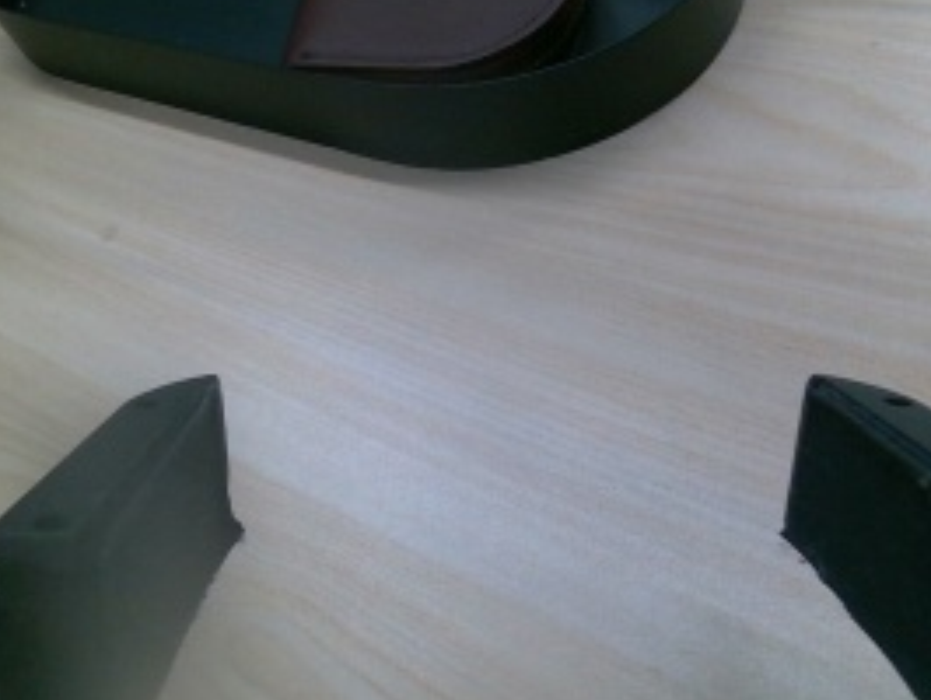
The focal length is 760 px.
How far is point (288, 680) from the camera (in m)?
0.155
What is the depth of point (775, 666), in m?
0.138
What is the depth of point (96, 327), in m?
0.215
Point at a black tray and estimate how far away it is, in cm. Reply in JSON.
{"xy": [169, 1], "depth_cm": 28.9}
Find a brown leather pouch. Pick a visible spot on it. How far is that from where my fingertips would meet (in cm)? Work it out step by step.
Where the fingertips would meet: at (499, 414), depth ~ 11.2 cm
Brown leather pouch: at (421, 15), depth ~ 20.5 cm
Forward = object depth - fingertip depth = 20.5 - 11.2 = 9.3 cm
Right of the fingertips ~ -1.4 cm
Down from the fingertips ~ -10.2 cm
Distance = sqrt(forward**2 + right**2 + down**2) = sqrt(9.3**2 + (-1.4)**2 + (-10.2)**2) = 13.9 cm
